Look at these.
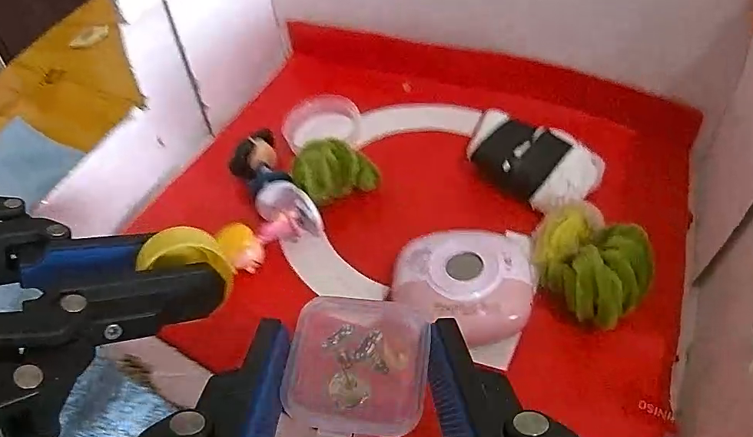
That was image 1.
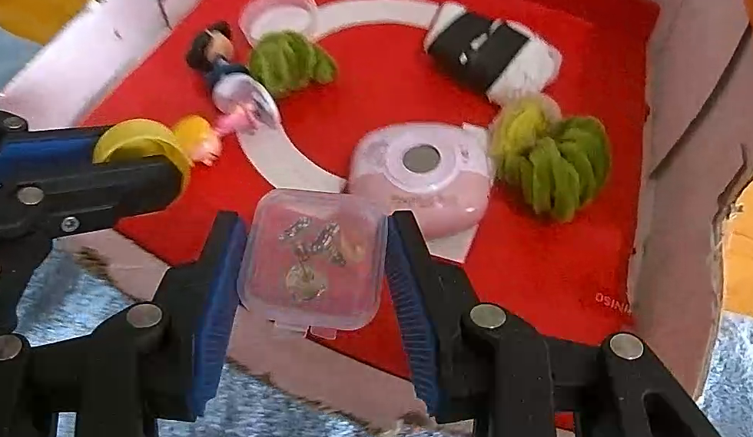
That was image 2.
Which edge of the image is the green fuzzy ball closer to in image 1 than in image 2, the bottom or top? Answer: bottom
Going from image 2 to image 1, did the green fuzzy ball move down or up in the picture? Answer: down
